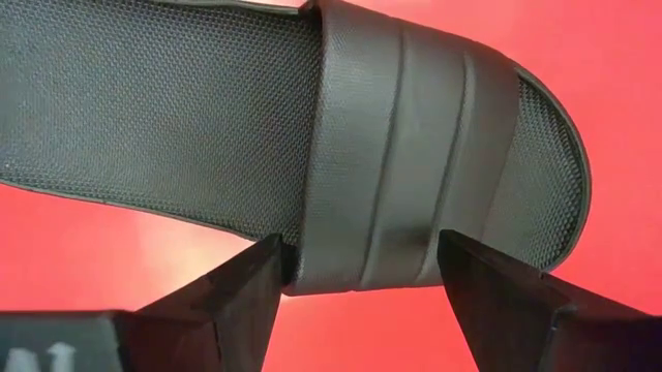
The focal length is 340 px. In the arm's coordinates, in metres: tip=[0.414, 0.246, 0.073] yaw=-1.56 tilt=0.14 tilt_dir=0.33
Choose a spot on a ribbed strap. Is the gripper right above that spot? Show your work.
Ribbed strap: at (415, 155)
Going straight down, the gripper lands at: (364, 247)
Offset right in the picture ≈ 0.014 m
Offset up in the picture ≈ 0.031 m
Picture right, in the arm's axes = (cos(yaw), sin(yaw)) = (cos(-1.56), sin(-1.56)) = (0.011, -1.000)
Picture up, in the arm's axes = (-sin(yaw), cos(yaw)) = (1.000, 0.011)
Move = offset right · picture right + offset up · picture up = 0.014 · (0.011, -1.000) + 0.031 · (1.000, 0.011) = (0.031, -0.014) m
New position = tip + move = (0.414, 0.246) + (0.031, -0.014) = (0.445, 0.232) m
Length of the move = √(0.031² + (-0.014)²) = 0.034 m
Lined up (within 0.02 m)? 0.034 ≥ 0.02, so no
